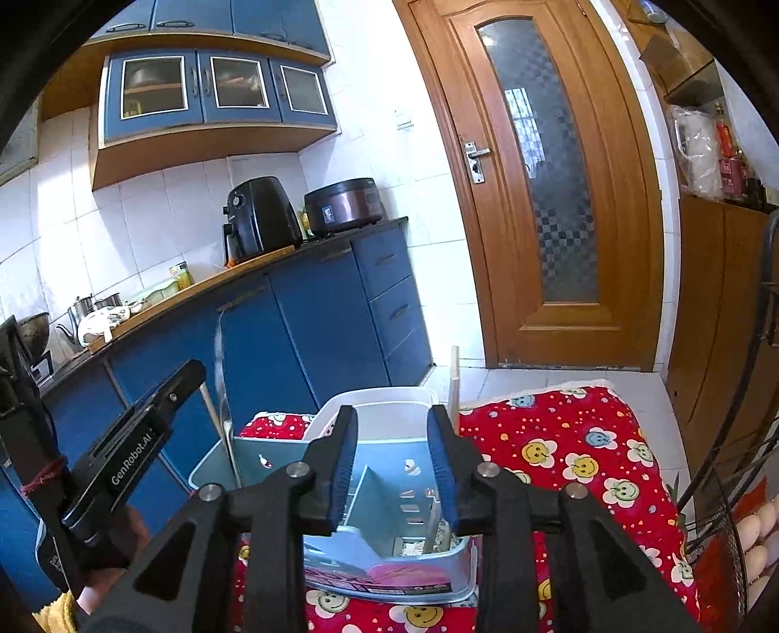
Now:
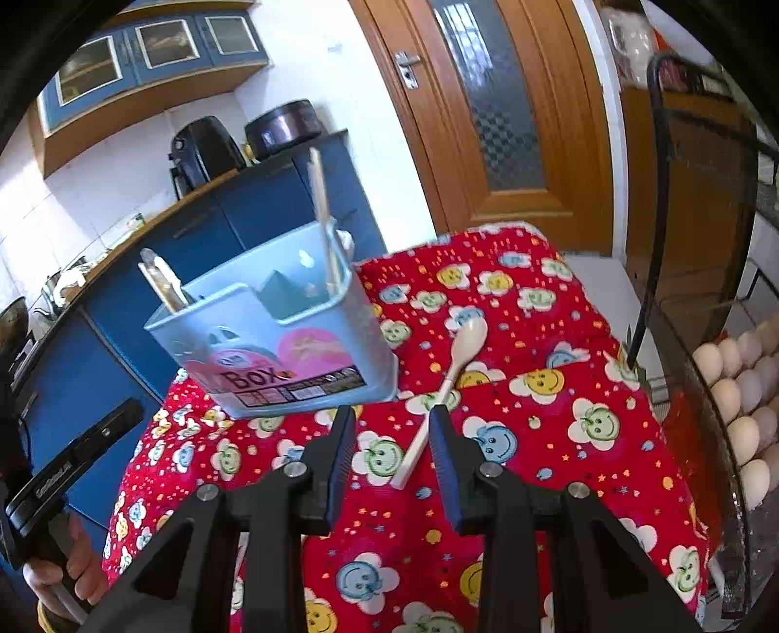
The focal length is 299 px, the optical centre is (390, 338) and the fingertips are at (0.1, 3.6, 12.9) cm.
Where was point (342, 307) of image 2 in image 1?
[458, 553]
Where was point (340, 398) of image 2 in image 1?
[419, 597]
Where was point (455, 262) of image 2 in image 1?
[541, 436]
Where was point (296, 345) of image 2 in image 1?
[395, 571]
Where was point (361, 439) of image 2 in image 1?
out of view
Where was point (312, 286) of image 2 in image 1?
[409, 491]
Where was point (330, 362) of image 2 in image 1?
[425, 582]
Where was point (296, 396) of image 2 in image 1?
[371, 590]
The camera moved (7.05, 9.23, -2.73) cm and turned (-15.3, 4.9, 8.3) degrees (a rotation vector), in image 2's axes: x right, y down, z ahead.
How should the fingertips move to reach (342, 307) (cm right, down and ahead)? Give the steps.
In image 1: (458, 553)
Lens distortion: too large to triangulate
Estimated depth ≈ 18.5 cm
Right of the camera = (x - centre x) × depth / focal length = (342 - 390) × 18.5 / 299 = -3.0 cm
Down from the camera = (y - centre y) × depth / focal length = (307 - 338) × 18.5 / 299 = -1.9 cm
Offset = (right, down, depth) - fingertips = (-3.0, -1.9, 18.5) - (0.1, 3.6, 12.9) = (-3.1, -5.5, 5.6) cm
Would closing now pinch that exact spot? no
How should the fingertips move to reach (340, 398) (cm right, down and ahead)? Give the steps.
In image 1: (419, 597)
Lens distortion: too large to triangulate
Estimated depth ≈ 23.5 cm
Right of the camera = (x - centre x) × depth / focal length = (340 - 390) × 23.5 / 299 = -3.9 cm
Down from the camera = (y - centre y) × depth / focal length = (398 - 338) × 23.5 / 299 = 4.7 cm
Offset = (right, down, depth) - fingertips = (-3.9, 4.7, 23.5) - (0.1, 3.6, 12.9) = (-4.0, 1.1, 10.6) cm
Would closing now pinch that exact spot? no
